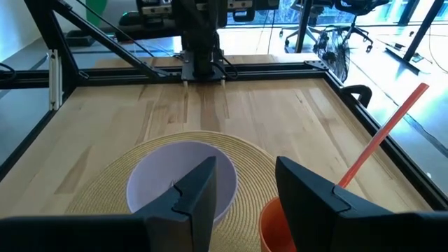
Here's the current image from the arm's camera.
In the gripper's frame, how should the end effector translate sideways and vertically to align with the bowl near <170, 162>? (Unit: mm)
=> 103 to the left / 124 down
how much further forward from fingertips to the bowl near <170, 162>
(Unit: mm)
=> 221
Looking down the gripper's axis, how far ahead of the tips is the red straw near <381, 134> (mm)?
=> 96
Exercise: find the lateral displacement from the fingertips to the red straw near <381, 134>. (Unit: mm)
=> 130 to the right
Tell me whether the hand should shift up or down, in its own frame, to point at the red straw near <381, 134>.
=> down
